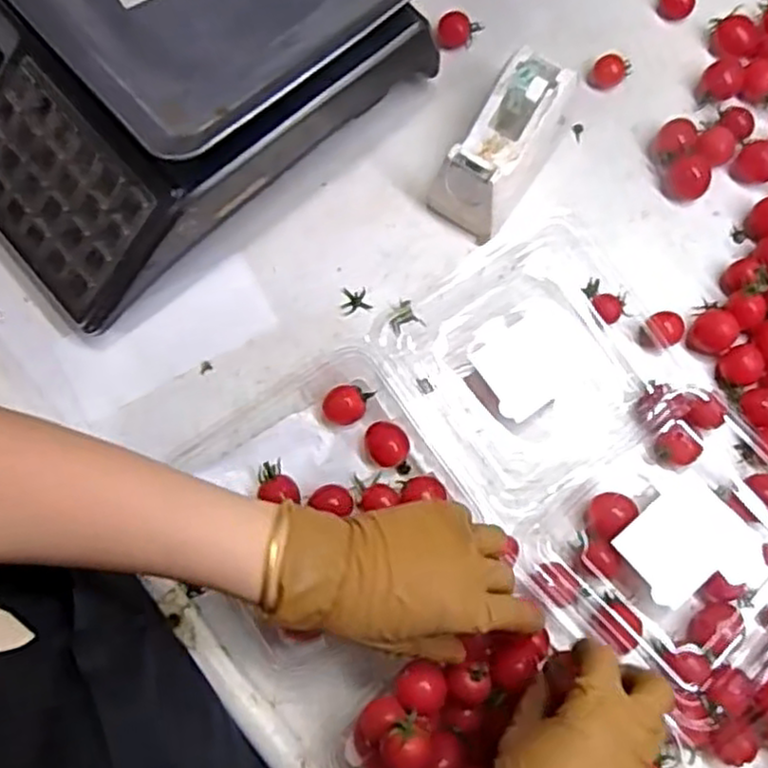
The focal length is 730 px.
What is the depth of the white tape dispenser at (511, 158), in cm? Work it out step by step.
Edge pixels: (556, 65), (450, 223)
Actual size ≈ 14.8 cm
Size in the image = sqrt((556 - 450)^2 + (223 - 65)^2) = 190 px
Depth = focal length * actual size / size in the image = 730 * 14.8 / 190 = 56.9 cm
